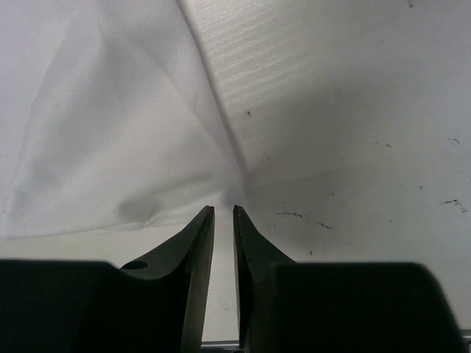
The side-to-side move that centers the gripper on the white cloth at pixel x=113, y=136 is 6.0 centimetres to the left.
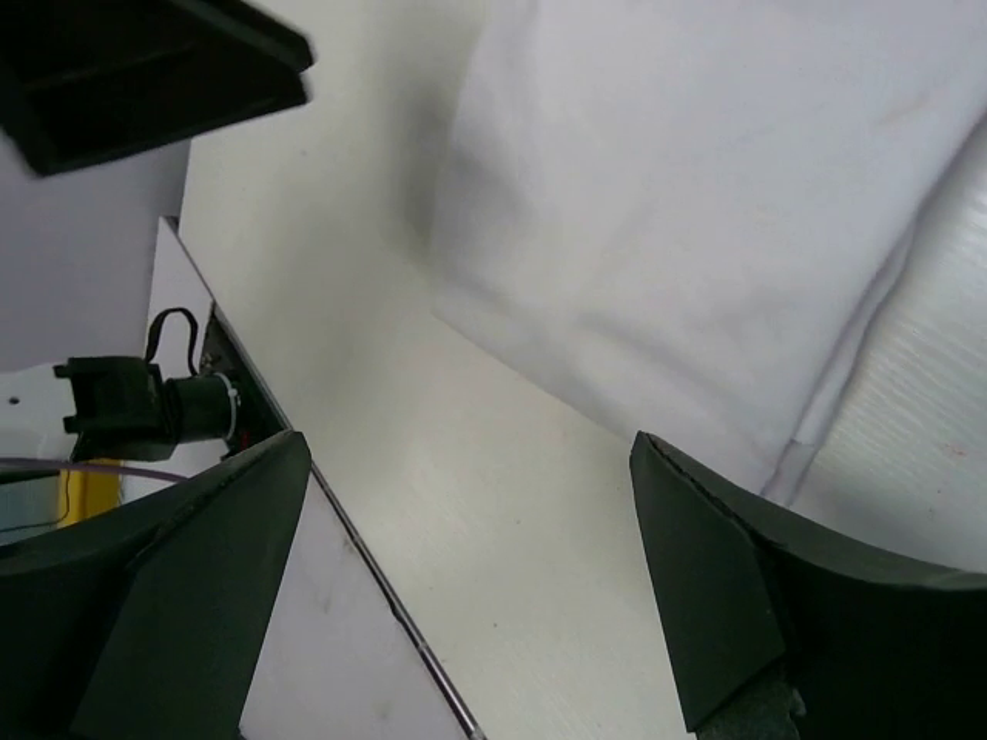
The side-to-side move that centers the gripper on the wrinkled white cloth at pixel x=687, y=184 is 8.4 centimetres to the right.
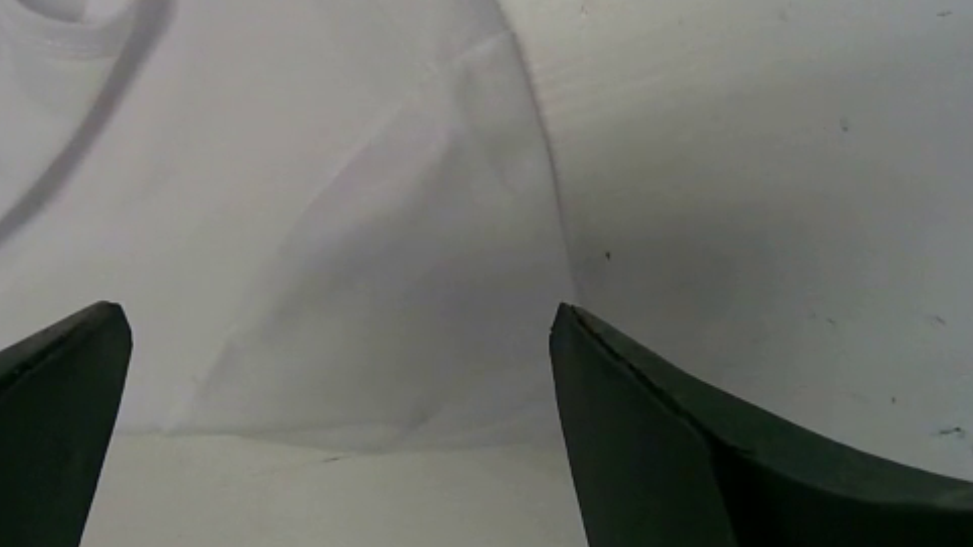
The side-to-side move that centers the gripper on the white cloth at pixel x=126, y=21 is 7.5 centimetres to the left.
